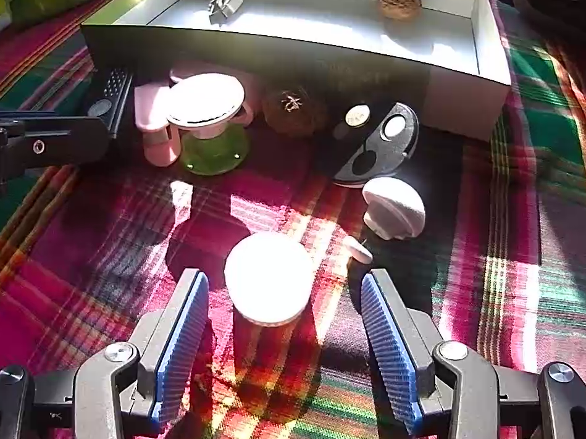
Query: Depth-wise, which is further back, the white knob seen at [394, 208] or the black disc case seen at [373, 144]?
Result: black disc case
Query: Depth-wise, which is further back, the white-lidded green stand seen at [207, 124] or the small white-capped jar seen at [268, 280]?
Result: white-lidded green stand
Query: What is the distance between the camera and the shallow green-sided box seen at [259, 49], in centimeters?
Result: 17.3
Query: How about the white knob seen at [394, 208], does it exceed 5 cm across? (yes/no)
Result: No.
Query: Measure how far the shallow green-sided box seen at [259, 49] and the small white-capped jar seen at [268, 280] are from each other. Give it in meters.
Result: 0.110
